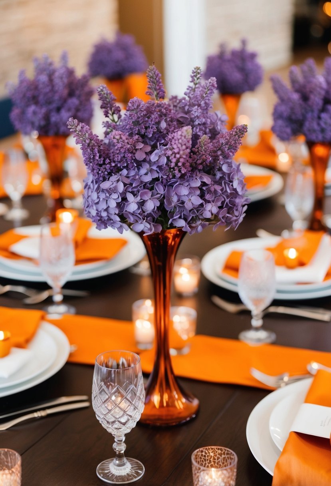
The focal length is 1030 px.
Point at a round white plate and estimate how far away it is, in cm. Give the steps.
Pixel: (261, 425)
Edges: (256, 459), (286, 385)
Apparent size = sqrt((286 - 256)**2 + (459 - 385)**2) = 80 px
Real size ~ 13.3 cm
Depth = focal length * real size / apparent size = 1030 * 13.3 / 80 = 171.2 cm
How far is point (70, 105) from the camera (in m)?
2.67
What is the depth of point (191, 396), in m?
1.85
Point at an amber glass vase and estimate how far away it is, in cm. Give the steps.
Pixel: (162, 373)
Edges: (162, 230), (168, 424)
Apparent size = sqrt((168 - 162)**2 + (424 - 230)**2) = 194 px
Real size ~ 34.2 cm
Depth = focal length * real size / apparent size = 1030 * 34.2 / 194 = 181.6 cm
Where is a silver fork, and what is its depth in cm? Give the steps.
Pixel: (276, 378)
Edges: (252, 375), (310, 377)
Apparent size = sqrt((310 - 252)**2 + (377 - 375)**2) = 58 px
Real size ~ 10.9 cm
Depth = focal length * real size / apparent size = 1030 * 10.9 / 58 = 193.6 cm
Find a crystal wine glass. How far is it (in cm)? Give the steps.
Pixel: (257, 291)
Edges: (256, 344), (257, 249)
Apparent size = sqrt((257 - 256)**2 + (344 - 249)**2) = 95 px
Real size ~ 18.5 cm
Depth = focal length * real size / apparent size = 1030 * 18.5 / 95 = 200.6 cm
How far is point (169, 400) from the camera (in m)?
1.82
